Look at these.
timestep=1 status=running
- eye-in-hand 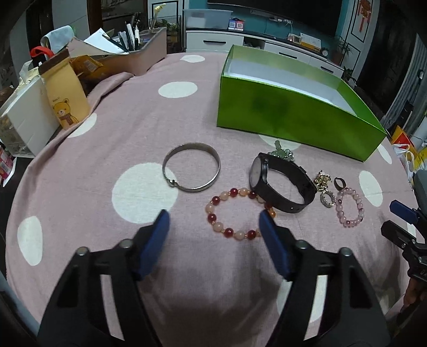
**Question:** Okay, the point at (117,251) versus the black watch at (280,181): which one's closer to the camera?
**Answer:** The point at (117,251).

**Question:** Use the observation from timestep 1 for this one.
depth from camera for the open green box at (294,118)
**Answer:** I'd estimate 18 centimetres.

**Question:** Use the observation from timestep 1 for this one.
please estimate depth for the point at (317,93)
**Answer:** I'd estimate 31 centimetres.

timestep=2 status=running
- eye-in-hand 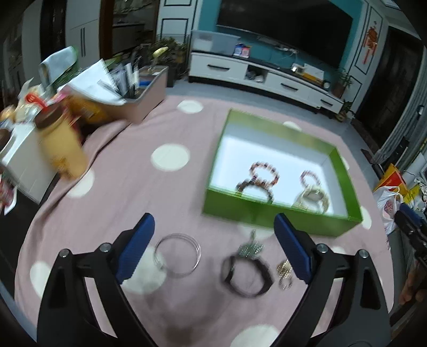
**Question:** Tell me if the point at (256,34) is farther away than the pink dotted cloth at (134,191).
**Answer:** yes

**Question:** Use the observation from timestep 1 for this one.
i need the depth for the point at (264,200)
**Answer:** The depth is 15 centimetres.

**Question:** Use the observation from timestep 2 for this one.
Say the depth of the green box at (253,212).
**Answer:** 21 centimetres.

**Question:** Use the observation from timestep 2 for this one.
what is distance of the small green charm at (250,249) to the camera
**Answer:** The small green charm at (250,249) sits about 20 centimetres away.

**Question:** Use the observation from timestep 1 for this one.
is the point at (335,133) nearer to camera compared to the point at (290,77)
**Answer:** yes

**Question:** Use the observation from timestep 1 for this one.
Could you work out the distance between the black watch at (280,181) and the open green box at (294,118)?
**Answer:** Roughly 8 centimetres in a straight line.

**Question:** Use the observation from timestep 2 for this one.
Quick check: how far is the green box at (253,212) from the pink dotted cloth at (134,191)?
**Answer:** That's roughly 19 centimetres.

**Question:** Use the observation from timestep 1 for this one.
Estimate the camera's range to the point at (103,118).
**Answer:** Maybe 22 centimetres.

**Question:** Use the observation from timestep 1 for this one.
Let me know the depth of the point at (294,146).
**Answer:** Estimated at 21 centimetres.

